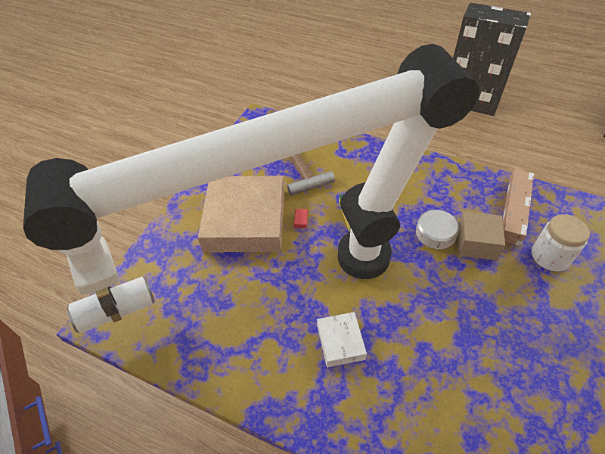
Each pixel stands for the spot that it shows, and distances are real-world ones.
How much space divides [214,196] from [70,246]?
16.78 inches

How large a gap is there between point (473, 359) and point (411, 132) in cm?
41.9

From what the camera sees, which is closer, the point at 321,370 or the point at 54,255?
the point at 321,370

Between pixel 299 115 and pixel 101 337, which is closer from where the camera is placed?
pixel 299 115

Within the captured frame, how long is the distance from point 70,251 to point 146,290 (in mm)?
190

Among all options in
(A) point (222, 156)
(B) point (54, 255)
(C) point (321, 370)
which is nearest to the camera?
(A) point (222, 156)

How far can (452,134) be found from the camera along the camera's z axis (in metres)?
2.226

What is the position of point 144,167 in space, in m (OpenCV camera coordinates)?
(-0.201, -0.075, 0.582)

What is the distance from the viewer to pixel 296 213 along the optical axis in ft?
3.312

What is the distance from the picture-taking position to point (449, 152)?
2.147 meters

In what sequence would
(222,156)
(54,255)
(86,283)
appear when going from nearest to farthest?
1. (222,156)
2. (86,283)
3. (54,255)

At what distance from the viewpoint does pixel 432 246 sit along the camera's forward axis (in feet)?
3.119

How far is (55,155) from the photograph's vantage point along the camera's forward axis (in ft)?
7.255

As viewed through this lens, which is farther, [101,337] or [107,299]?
[101,337]

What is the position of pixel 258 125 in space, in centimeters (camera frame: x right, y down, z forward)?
(-5.8, -13.3, 60.2)

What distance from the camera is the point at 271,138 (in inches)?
23.60

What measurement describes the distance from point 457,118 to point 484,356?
42.6cm

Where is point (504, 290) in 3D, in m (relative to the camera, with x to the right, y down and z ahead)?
(0.394, 0.123, 0.893)

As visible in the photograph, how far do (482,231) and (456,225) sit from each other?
0.174 feet

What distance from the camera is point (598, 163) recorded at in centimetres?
207.6

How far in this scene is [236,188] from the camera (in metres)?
1.012

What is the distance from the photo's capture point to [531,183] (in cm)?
101.9

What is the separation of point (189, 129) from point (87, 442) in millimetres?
1467
